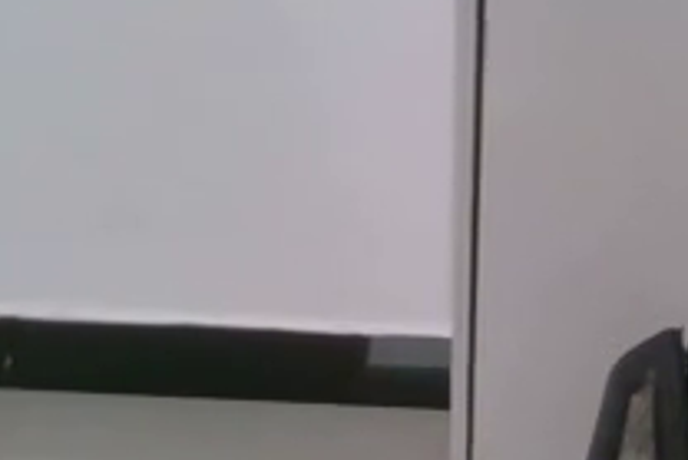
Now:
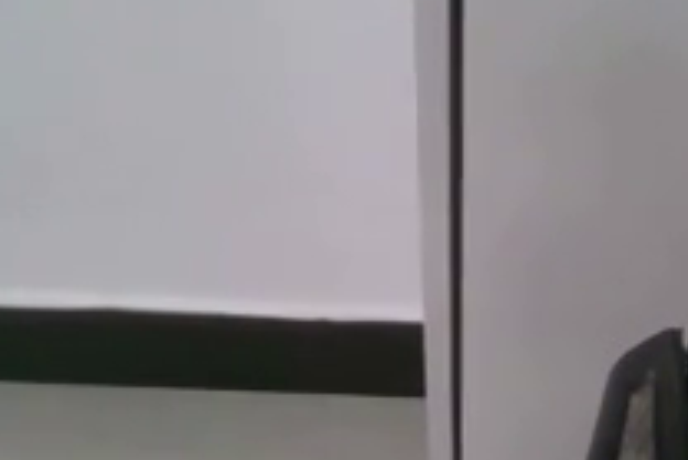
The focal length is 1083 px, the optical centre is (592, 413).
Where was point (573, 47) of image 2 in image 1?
[573, 26]
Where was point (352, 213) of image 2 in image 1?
[388, 242]
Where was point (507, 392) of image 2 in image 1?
[525, 286]
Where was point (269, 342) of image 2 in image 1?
[314, 353]
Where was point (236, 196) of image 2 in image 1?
[297, 228]
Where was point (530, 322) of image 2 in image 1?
[542, 228]
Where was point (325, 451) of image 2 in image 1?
[358, 442]
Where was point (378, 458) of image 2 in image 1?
[402, 448]
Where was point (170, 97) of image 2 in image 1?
[254, 146]
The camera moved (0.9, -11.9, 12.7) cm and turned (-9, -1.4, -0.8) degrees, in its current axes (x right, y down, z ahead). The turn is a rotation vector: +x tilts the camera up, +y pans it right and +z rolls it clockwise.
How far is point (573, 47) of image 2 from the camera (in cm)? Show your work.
Match in image 1: (573, 26)
Lens distortion: small
Corrected for the turn = (573, 26) rotated by (9, 1.4, 0.8) degrees = (606, -179)
Disparity in y = -179 - 47 = -226 px
Pixels from centre = -179 - 413 = -592 px
Depth = (focal length · move down - pixels from centre · move ahead) / disparity = (1083 · (-11.9) - (-592) · 12.7) / (-226) = (-12887.7 - (-7518.4)) / (-226) = -5369.3 / (-226) = 23.8 cm
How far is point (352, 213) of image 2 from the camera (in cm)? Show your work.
Match in image 1: (388, 242)
Lens distortion: small
Corrected for the turn = (388, 242) rotated by (9, 1.4, 0.8) degrees = (412, 60)
Disparity in y = 60 - 213 = -153 px
Pixels from centre = 60 - 413 = -353 px
Depth = (focal length · move down - pixels from centre · move ahead) / disparity = (1083 · (-11.9) - (-353) · 12.7) / (-153) = (-12887.7 - (-4483.1)) / (-153) = -8404.6 / (-153) = 54.9 cm
